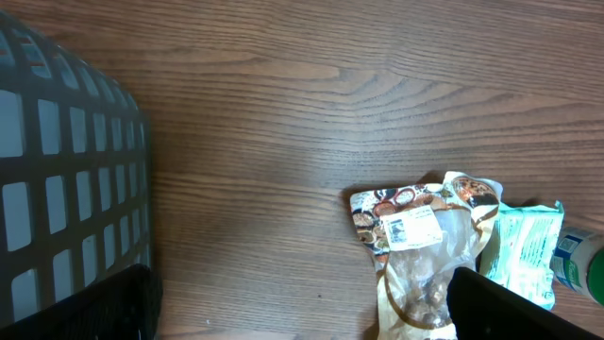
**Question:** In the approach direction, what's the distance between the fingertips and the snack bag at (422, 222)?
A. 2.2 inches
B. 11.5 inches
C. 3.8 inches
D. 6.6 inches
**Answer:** D

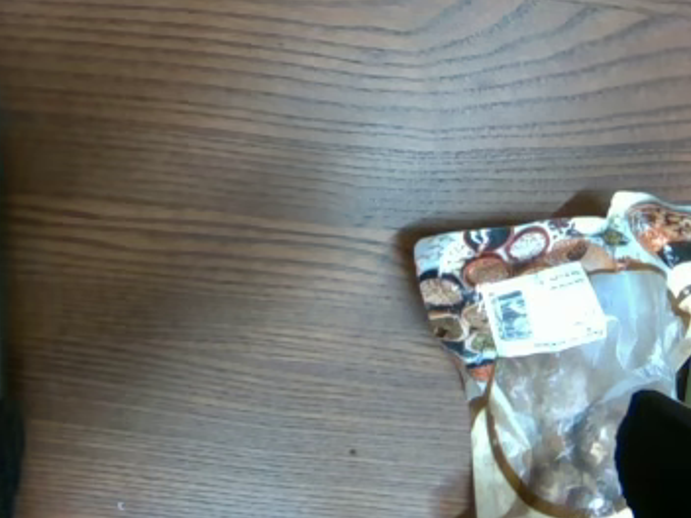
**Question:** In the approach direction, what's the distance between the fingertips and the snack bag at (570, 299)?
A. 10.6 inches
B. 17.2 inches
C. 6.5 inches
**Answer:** C

